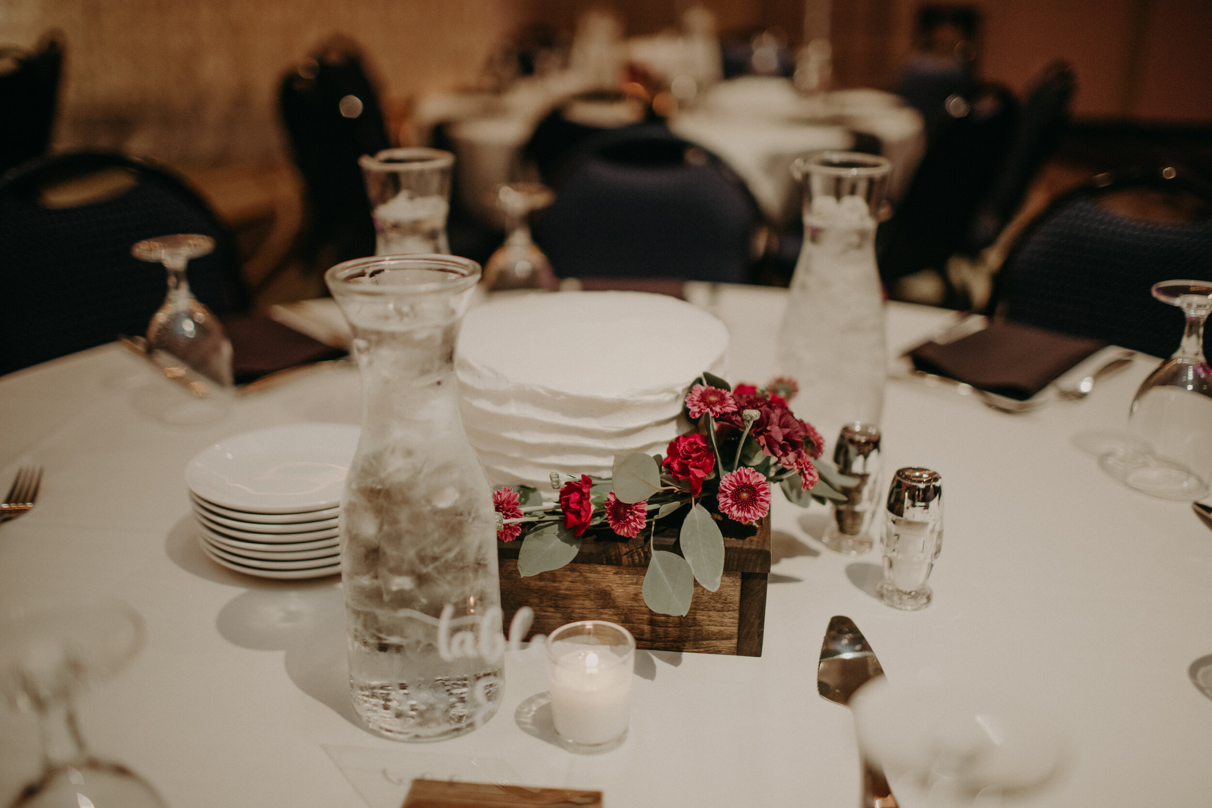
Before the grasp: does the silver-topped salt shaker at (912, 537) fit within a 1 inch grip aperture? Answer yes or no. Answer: no
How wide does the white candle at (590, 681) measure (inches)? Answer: The real-world width of the white candle at (590, 681) is close to 1.8 inches.
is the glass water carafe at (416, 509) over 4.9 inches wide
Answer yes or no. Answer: no
